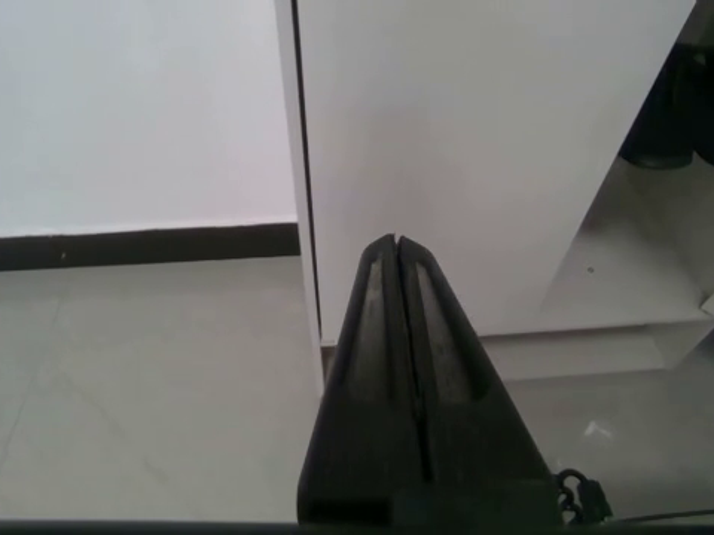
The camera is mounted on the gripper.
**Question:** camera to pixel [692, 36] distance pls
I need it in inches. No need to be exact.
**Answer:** 22 inches

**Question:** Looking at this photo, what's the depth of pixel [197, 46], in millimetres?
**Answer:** 531 millimetres

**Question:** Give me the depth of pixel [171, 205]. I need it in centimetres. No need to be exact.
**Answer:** 68 centimetres

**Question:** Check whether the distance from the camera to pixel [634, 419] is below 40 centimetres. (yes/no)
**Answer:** no

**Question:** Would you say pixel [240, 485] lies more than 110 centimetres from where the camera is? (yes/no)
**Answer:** no

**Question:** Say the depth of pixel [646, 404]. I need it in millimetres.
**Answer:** 657 millimetres

